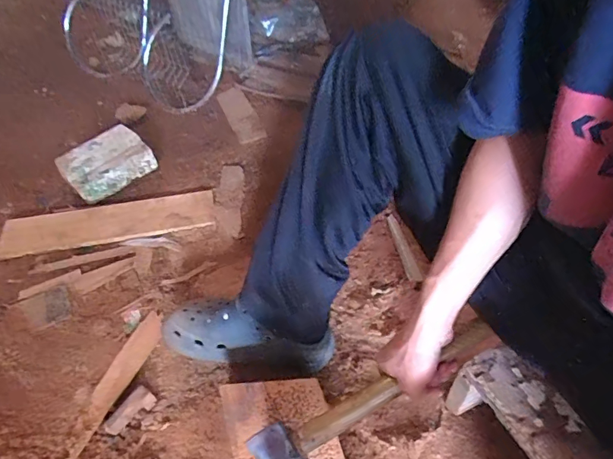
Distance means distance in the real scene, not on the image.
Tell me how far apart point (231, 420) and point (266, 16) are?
4.140ft

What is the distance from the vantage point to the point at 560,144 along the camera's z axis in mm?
298

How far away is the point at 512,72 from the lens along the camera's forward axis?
1.083 feet

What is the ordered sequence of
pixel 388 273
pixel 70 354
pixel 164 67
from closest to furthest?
pixel 70 354 < pixel 388 273 < pixel 164 67

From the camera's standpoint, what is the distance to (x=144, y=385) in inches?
25.67

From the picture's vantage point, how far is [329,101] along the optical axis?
0.517 metres

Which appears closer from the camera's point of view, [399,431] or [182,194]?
[399,431]

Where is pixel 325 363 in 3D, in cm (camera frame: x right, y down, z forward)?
(3.0, 20.7, 66.1)

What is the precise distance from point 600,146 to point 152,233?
2.448 feet

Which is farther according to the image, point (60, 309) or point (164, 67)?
point (164, 67)

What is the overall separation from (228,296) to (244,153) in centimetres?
39.3

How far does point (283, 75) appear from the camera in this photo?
4.191 feet

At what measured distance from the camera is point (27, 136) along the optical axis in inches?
49.75

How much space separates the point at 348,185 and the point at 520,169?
0.214m

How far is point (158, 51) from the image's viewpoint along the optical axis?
3.798ft

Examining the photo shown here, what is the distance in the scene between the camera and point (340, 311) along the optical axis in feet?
2.475

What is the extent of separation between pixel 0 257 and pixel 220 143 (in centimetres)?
49.8

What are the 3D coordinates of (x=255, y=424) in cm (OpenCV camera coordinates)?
(-6.4, 24.2, 53.3)

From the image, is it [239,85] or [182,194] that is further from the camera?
[239,85]

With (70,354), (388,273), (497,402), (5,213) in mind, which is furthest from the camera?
(5,213)

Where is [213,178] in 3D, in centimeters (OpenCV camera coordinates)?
(-20.5, -11.3, 94.7)

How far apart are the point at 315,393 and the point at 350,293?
0.262 meters

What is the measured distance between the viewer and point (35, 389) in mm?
657
